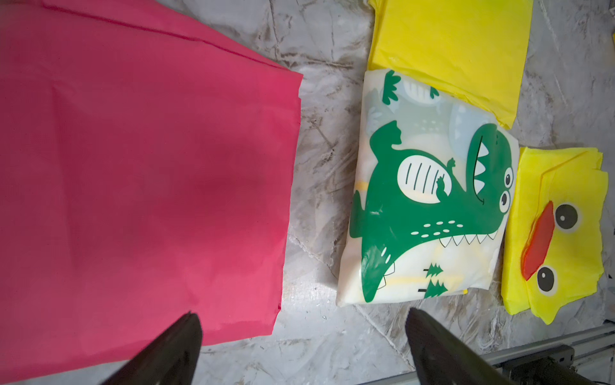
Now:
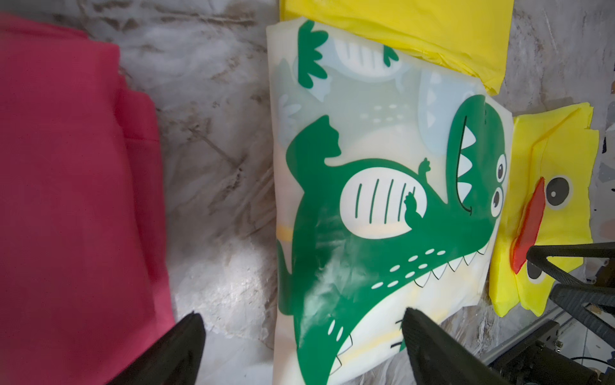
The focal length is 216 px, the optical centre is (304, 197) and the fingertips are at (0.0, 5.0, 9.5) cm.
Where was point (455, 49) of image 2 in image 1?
[478, 94]
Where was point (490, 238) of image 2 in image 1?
[499, 228]
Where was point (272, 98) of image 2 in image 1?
[363, 108]
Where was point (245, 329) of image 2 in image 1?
[320, 255]
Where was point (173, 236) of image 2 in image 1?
[293, 181]
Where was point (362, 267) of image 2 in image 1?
[406, 217]
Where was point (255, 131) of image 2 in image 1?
[344, 129]
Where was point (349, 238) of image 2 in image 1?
[400, 195]
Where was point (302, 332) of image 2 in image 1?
[365, 250]
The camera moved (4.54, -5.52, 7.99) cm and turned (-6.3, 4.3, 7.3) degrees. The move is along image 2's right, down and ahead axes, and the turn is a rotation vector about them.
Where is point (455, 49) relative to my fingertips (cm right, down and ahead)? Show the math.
Match in image 1: (478, 94)
Lens distortion: small
Without the rotation = (478, 94) rotated by (6.3, -4.3, -7.3) degrees = (447, 49)
Disparity in x = 447 − 455 = -8 px, too small to triangulate
Depth ≈ 18.0 cm
Right of the camera ≈ 12.7 cm
Down from the camera ≈ -11.6 cm
Offset = (right, down, depth) − fingertips = (12.7, -11.6, 18.0) − (0.0, 5.0, 9.5) = (12.7, -16.6, 8.5) cm
Between the fingers? no
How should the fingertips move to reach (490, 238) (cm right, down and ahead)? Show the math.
Match in image 1: (499, 228)
Lens distortion: small
Without the rotation = (499, 228) rotated by (6.3, -4.3, -7.3) degrees = (472, 181)
Disparity in y = 181 − 238 = -57 px
Pixels from centre = 181 − 197 = -16 px
Depth = (focal length × move down − pixels from centre × move ahead) ÷ disparity = (216 × (-5.52) − (-16) × 7.99) ÷ (-57) = (-1192.32 − (-127.84)) ÷ (-57) = -1064.48 ÷ (-57) = 18.7 cm
Right of the camera ≈ 16.2 cm
Down from the camera ≈ 3.3 cm
Offset = (right, down, depth) − fingertips = (16.2, 3.3, 18.7) − (0.0, 5.0, 9.5) = (16.2, -1.7, 9.2) cm
Between the fingers? no
